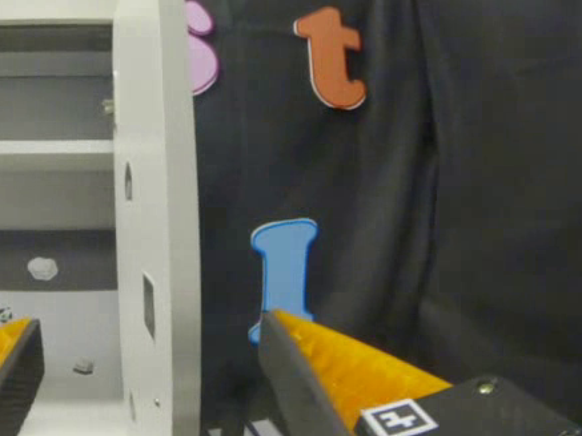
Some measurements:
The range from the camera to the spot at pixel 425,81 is 38.7 inches.
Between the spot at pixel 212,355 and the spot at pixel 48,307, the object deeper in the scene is the spot at pixel 212,355.
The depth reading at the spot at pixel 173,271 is 8.2 inches.
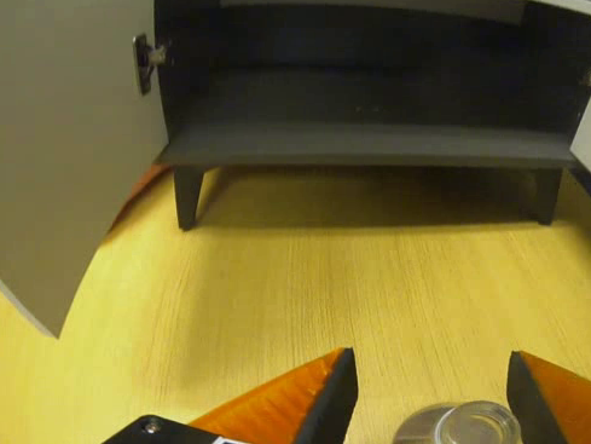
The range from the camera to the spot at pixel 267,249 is 15.9 inches.
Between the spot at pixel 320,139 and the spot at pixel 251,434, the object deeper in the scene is the spot at pixel 320,139.
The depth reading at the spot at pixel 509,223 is 15.7 inches.
